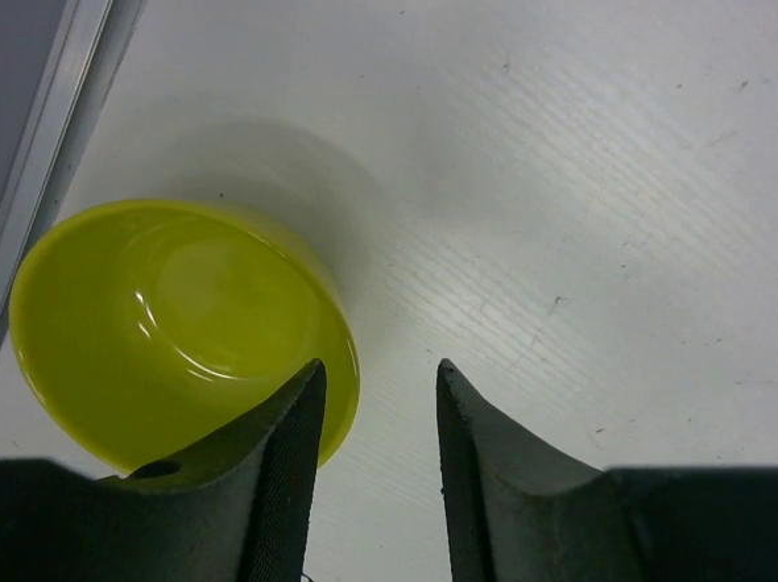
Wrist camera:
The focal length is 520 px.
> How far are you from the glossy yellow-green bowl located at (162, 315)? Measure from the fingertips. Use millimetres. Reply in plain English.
Around 107 millimeters to the glossy yellow-green bowl.
